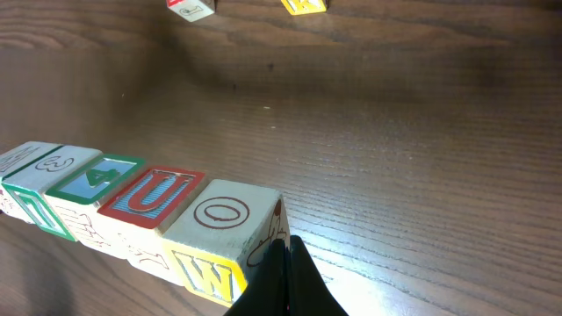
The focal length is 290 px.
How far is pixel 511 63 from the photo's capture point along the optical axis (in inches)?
6.86

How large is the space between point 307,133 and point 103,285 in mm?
289

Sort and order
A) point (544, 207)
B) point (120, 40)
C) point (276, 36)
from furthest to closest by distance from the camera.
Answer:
point (120, 40) → point (276, 36) → point (544, 207)

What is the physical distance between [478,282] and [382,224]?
66 mm

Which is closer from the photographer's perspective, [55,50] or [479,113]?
[479,113]

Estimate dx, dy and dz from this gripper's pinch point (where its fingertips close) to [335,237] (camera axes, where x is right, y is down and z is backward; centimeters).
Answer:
(4.4, 2.6, -12.1)

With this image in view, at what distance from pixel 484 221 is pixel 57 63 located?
0.466 meters

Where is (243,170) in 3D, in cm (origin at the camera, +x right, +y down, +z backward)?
(-3.0, 1.2, -24.7)

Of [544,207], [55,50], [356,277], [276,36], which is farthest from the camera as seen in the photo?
[55,50]

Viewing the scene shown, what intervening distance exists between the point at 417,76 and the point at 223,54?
16.2cm

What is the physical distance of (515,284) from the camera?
173 millimetres

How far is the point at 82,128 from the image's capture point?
13.02 inches

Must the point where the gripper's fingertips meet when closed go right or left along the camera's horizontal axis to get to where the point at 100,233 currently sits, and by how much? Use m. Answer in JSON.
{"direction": "left", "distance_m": 0.067}

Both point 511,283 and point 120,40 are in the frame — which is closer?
point 511,283

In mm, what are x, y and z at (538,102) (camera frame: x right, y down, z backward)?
(156, -33, -169)

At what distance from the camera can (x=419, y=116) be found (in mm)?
194

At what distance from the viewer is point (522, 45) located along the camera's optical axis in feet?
0.565

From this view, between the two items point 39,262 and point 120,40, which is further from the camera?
point 39,262

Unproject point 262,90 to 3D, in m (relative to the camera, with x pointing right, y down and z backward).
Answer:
(-0.014, -0.056, -0.241)

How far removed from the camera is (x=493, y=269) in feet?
0.583

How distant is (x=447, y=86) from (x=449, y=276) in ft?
0.413

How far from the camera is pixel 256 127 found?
242 millimetres

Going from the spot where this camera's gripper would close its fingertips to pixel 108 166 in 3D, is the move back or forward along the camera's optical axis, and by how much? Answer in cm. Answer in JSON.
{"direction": "forward", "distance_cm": 3.1}

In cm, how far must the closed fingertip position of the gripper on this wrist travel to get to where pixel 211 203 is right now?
3.0

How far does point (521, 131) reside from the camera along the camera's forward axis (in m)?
0.172

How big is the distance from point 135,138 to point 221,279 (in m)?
0.254

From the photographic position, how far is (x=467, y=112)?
0.600ft
